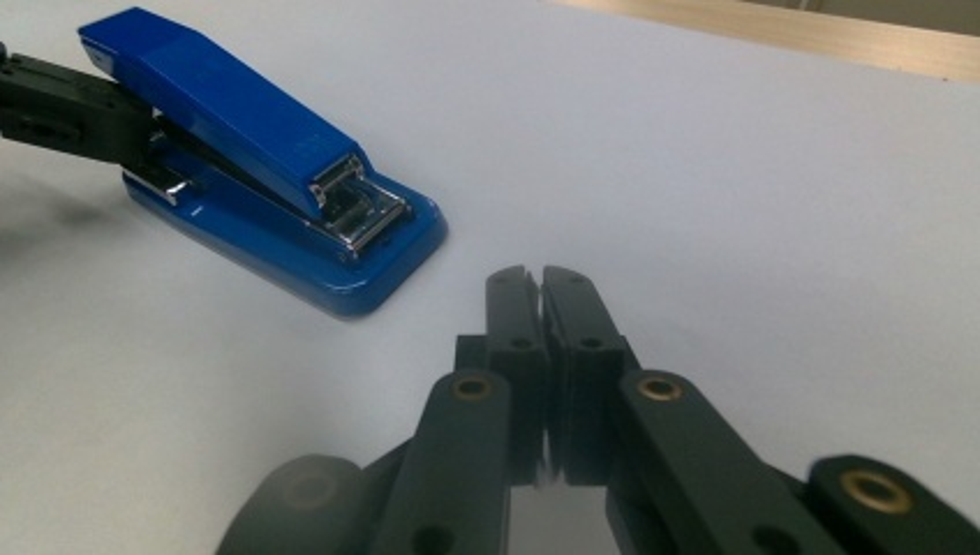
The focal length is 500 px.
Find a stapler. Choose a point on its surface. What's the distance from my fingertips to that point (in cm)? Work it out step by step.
Where the fingertips would meet: at (528, 306), depth ≈ 11.2 cm
Stapler: at (243, 167), depth ≈ 15.4 cm
Ahead = object depth - fingertip depth = 15.4 - 11.2 = 4.2 cm
Right of the fingertips ≈ -8.4 cm
Down from the fingertips ≈ -4.0 cm
Distance = sqrt(ahead^2 + right^2 + down^2) = sqrt(4.2^2 + (-8.4)^2 + (-4.0)^2) = 10.2 cm
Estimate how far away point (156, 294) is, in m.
0.164
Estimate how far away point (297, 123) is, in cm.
14.9
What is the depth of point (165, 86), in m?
0.153
